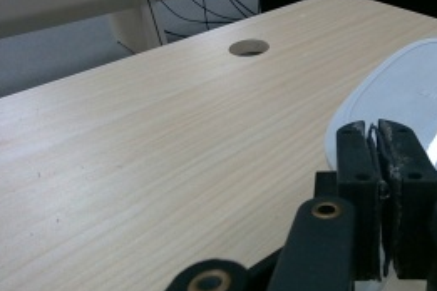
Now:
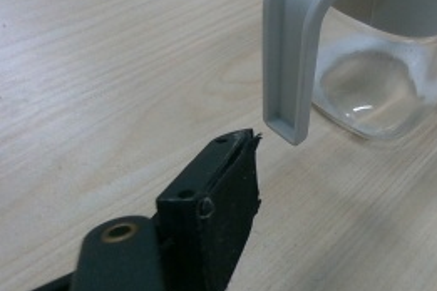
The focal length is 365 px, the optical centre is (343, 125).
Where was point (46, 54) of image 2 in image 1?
[93, 251]
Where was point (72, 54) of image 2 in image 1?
[118, 249]
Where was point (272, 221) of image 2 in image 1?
out of view
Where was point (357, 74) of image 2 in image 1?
hidden
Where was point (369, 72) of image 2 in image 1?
hidden
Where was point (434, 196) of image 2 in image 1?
out of view
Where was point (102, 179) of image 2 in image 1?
out of view
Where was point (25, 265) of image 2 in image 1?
out of view
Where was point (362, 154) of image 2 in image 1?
out of view
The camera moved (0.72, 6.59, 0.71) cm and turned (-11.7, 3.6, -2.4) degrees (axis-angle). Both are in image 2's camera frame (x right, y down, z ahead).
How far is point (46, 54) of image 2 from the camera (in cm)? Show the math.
In image 1: (93, 251)
Lens distortion: small
Without the rotation = (93, 251) rotated by (11.7, -3.6, 2.4) degrees = (67, 165)
Shift in y = 165 - 54 = 111 px
Pixels from centre = 165 - 125 = 40 px
Depth = (focal length * move down - pixels from centre * move ahead) / shift = (365 * 6.59 - 40 * 0.71) / 111 = (2405.35 - 28.4) / 111 = 2376.95 / 111 = 21.4 cm
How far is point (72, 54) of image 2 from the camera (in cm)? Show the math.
In image 1: (118, 249)
Lens distortion: small
Without the rotation = (118, 249) rotated by (11.7, -3.6, 2.4) degrees = (93, 164)
Shift in y = 164 - 54 = 110 px
Pixels from centre = 164 - 125 = 39 px
Depth = (focal length * move down - pixels from centre * move ahead) / shift = (365 * 6.59 - 39 * 0.71) / 110 = (2405.35 - 27.69) / 110 = 2377.66 / 110 = 21.6 cm
